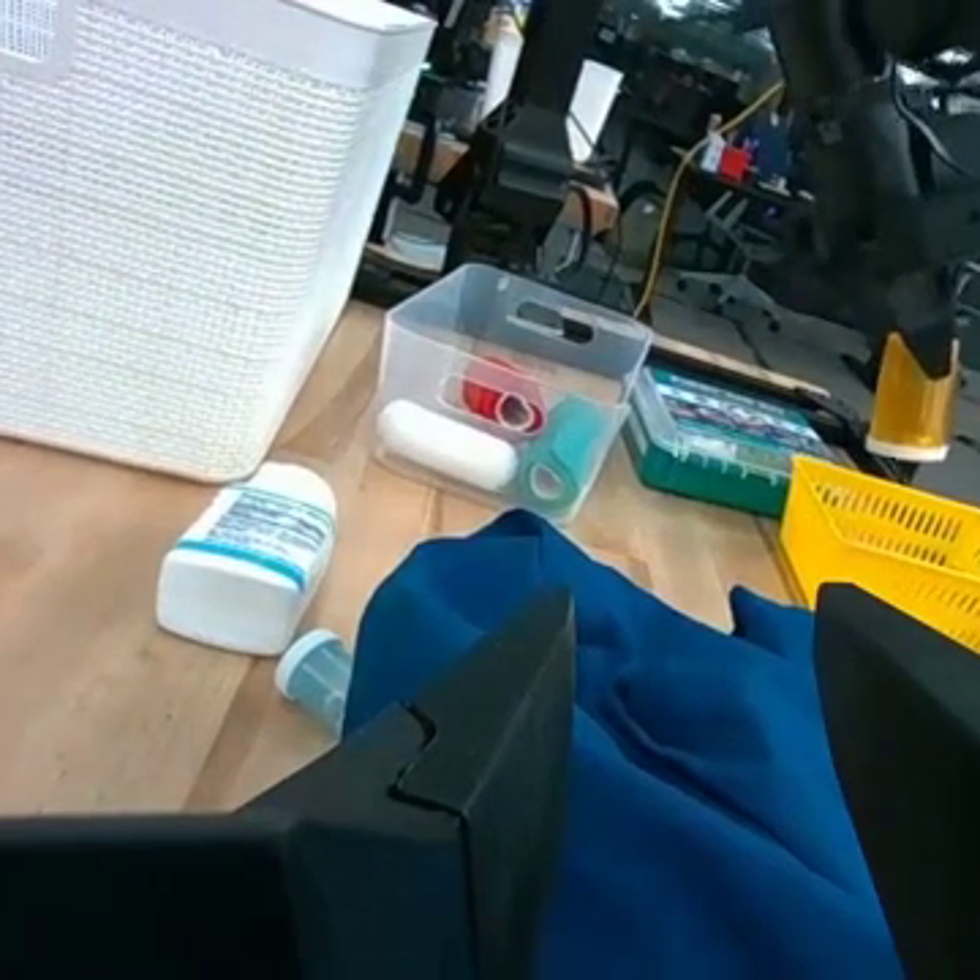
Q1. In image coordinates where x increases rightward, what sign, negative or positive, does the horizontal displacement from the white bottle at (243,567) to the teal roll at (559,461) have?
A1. Positive

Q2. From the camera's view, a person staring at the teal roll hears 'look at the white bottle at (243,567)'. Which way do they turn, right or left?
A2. Left

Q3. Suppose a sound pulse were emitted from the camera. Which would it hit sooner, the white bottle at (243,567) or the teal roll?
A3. The white bottle

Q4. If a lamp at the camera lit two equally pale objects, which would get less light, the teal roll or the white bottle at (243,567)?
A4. The teal roll

